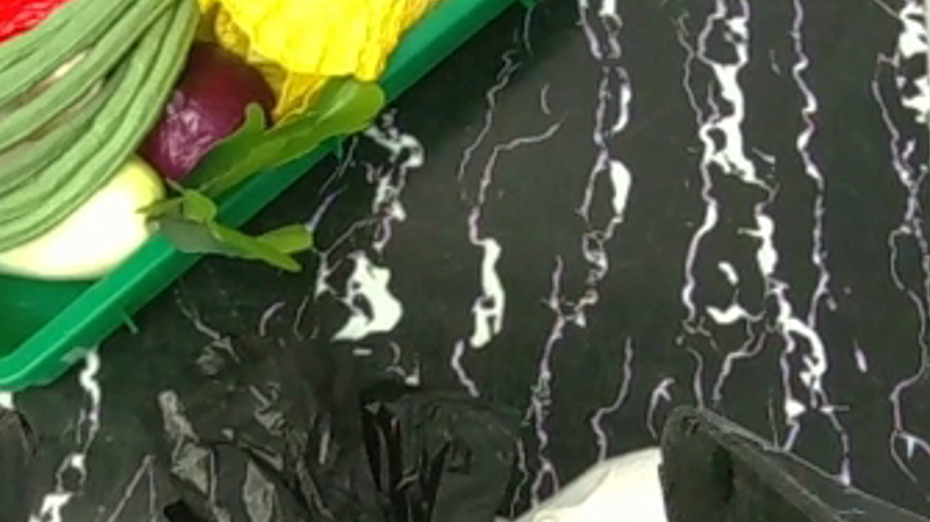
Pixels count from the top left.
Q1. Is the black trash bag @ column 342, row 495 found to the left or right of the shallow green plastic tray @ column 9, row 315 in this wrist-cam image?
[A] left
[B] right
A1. [B]

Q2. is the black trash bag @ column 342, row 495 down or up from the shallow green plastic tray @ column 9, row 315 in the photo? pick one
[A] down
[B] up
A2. [A]

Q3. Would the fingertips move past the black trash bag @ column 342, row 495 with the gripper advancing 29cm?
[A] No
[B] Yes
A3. [B]

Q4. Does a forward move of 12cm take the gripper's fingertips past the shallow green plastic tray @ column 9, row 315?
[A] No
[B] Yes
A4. [A]

